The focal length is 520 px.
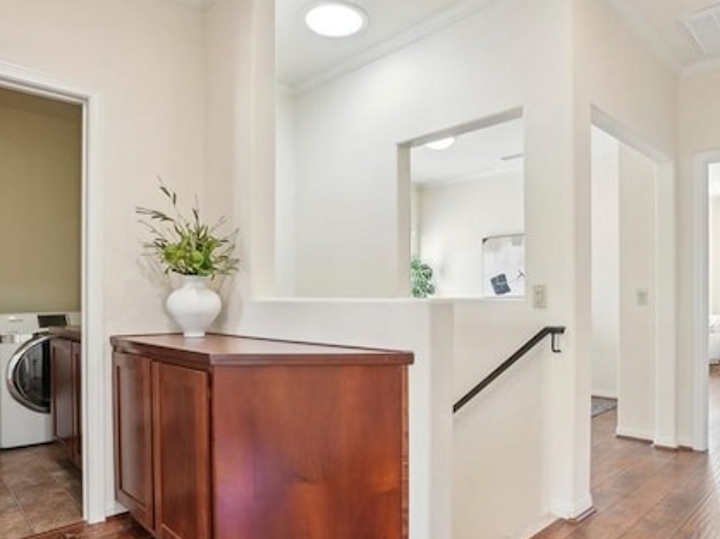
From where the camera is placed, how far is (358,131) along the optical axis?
381 cm

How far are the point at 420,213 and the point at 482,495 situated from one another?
5.50m

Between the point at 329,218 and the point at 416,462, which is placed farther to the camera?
the point at 329,218

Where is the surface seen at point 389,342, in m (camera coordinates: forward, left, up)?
(1.77, -0.10, -0.25)

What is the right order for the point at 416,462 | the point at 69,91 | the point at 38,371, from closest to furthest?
the point at 416,462 < the point at 69,91 < the point at 38,371

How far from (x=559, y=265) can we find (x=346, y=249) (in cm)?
172

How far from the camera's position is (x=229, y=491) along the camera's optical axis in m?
1.70

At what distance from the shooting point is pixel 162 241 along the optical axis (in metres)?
2.73

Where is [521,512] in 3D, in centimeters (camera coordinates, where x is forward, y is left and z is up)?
(238, -77, -116)

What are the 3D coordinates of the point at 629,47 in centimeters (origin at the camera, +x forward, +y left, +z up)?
(316, -161, 132)

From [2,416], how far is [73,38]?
2.54 metres

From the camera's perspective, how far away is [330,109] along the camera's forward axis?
4.04 meters

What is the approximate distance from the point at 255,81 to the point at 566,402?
2197 millimetres

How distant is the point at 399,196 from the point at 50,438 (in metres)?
3.01

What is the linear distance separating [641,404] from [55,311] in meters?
4.68

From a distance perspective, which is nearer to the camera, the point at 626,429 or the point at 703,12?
the point at 703,12

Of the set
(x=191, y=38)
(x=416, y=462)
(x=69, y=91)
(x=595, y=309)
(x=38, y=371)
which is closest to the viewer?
(x=416, y=462)

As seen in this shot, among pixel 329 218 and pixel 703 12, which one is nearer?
pixel 703 12

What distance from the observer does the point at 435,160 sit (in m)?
6.08

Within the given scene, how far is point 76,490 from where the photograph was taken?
282 centimetres

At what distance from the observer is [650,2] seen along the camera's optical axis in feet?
9.89

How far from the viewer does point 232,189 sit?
2.71 m

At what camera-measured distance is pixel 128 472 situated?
2.32 meters
